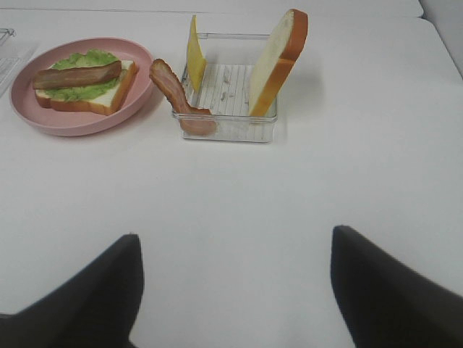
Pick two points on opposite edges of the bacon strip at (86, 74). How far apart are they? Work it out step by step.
Real span ≈ 12.5 cm
Edges: (32, 81), (121, 71)
Apparent span = √((121 − 32)² + (81 − 71)²) = 90 px
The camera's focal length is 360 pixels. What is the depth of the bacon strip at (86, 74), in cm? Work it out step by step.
Depth = focal length × real span ÷ apparent span = 360 × 12.5 ÷ 90 = 50.0 cm
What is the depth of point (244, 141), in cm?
47.9
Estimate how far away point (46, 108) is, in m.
0.527
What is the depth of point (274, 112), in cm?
46.2
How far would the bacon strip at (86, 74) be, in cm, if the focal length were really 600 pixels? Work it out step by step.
Depth = focal length × real span ÷ apparent span = 600 × 12.5 ÷ 90 = 83.3 cm
